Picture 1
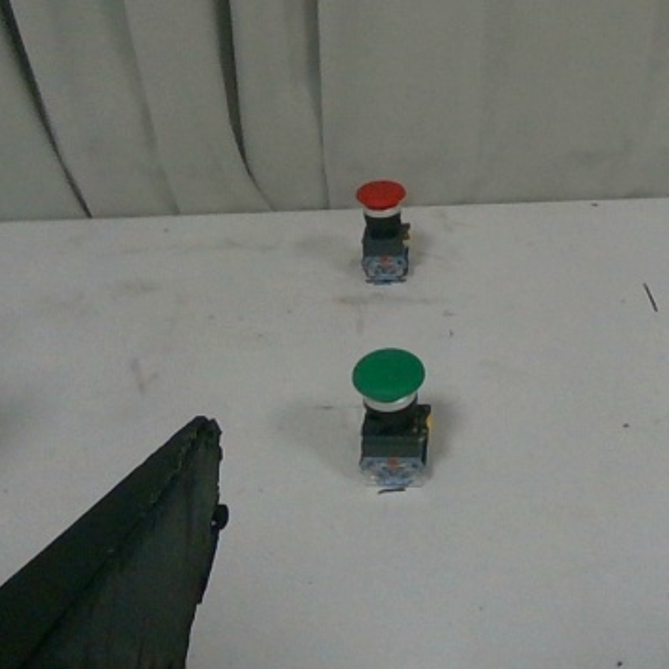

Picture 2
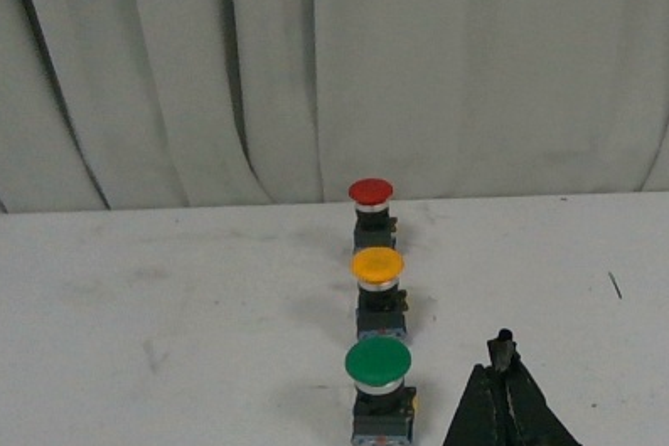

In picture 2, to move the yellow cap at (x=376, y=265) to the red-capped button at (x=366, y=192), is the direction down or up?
Up
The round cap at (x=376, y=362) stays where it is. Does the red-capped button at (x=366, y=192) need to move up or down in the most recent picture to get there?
Down
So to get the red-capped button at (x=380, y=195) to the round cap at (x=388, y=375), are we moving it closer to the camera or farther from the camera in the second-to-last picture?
Closer
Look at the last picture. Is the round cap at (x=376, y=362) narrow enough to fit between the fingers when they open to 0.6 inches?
No
